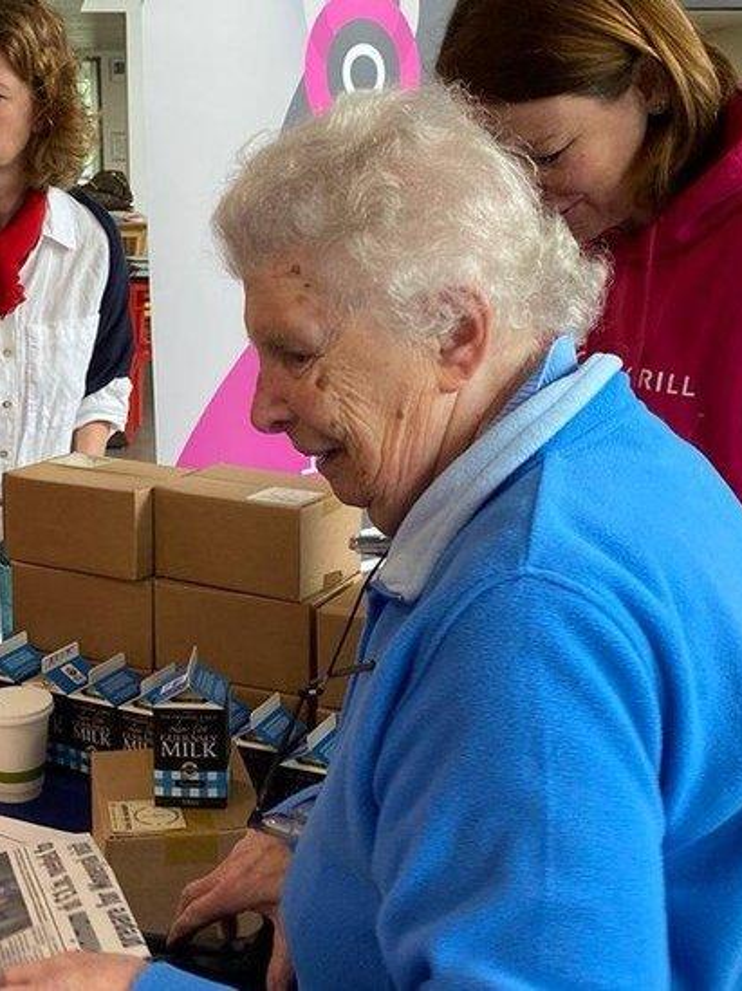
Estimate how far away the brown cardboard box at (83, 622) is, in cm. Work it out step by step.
Edges: (13, 606), (153, 626)
Actual size: about 19.3 cm
Apparent size = sqrt((153 - 13)^2 + (626 - 606)^2) = 141 px
Focal length: about 1470 px
Distance = focal length * actual size / apparent size = 1470 * 19.3 / 141 = 201.2 cm
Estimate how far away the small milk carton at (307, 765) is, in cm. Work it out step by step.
Edges: (264, 796), (338, 724)
Actual size: about 11.9 cm
Apparent size = sqrt((338 - 264)^2 + (796 - 724)^2) = 103 px
Distance = focal length * actual size / apparent size = 1470 * 11.9 / 103 = 169.8 cm
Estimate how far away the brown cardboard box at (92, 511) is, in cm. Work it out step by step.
Edges: (6, 474), (181, 474)
Actual size: about 23.8 cm
Apparent size = 181 - 6 = 175 px
Distance = focal length * actual size / apparent size = 1470 * 23.8 / 175 = 199.9 cm
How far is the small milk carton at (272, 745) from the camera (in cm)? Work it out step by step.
Edges: (299, 701), (246, 769)
Actual size: about 10.3 cm
Apparent size = sqrt((299 - 246)^2 + (769 - 701)^2) = 86 px
Distance = focal length * actual size / apparent size = 1470 * 10.3 / 86 = 176.1 cm
